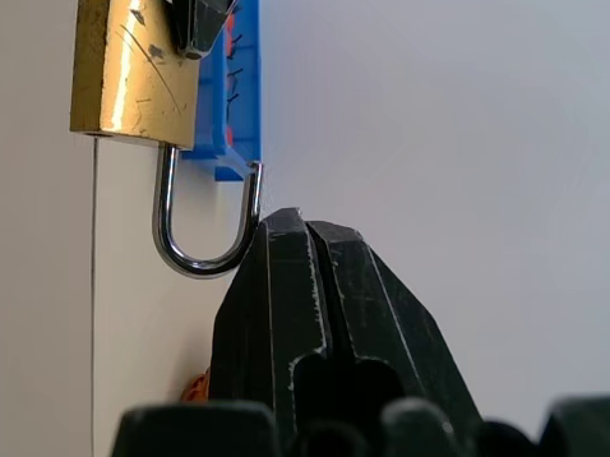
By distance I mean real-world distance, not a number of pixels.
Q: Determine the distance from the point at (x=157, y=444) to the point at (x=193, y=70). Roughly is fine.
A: 8 centimeters
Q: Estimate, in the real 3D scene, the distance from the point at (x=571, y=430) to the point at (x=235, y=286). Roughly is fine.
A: 4 centimeters
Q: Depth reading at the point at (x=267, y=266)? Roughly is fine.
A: 7 centimeters
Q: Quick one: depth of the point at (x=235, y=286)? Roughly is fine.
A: 7 centimeters
